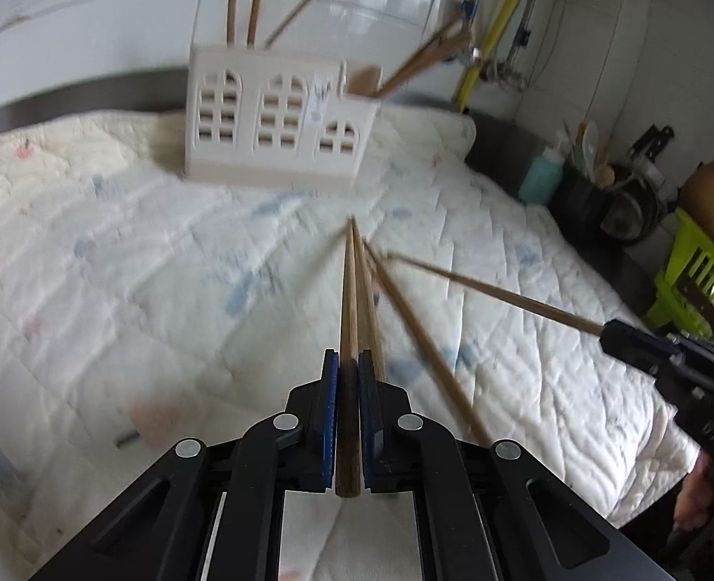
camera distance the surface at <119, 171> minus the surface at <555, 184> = -8.5 in
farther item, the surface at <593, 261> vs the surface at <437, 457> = the surface at <593, 261>
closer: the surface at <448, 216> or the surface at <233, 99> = the surface at <233, 99>
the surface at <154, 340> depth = 6.0 in
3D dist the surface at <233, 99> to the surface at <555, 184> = 21.3 in
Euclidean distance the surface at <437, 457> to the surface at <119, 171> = 15.3 in
